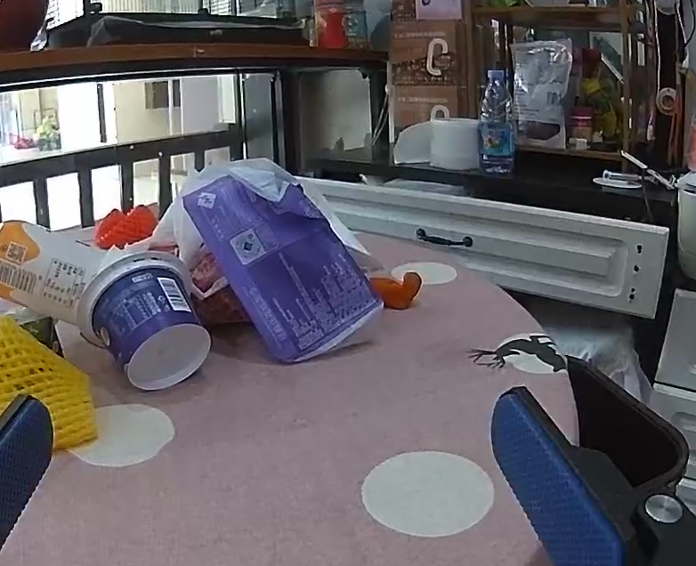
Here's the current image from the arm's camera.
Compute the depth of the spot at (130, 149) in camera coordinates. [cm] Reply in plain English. The z-distance from the camera to the spot at (130, 149) is 145.8 cm.
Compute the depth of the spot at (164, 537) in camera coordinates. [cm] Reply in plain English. The z-distance from the camera to the spot at (164, 537) is 23.3 cm.
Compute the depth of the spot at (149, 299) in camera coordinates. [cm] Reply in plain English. The z-distance from the camera to the spot at (149, 299) is 33.9 cm.
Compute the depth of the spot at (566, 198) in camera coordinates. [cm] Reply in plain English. The z-distance from the camera to the spot at (566, 198) is 86.9 cm.
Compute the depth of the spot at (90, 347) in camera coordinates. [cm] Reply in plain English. The z-distance from the camera to the spot at (90, 347) is 41.1 cm.
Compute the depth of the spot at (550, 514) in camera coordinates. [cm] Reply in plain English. The z-distance from the camera to the spot at (550, 514) is 9.2 cm.
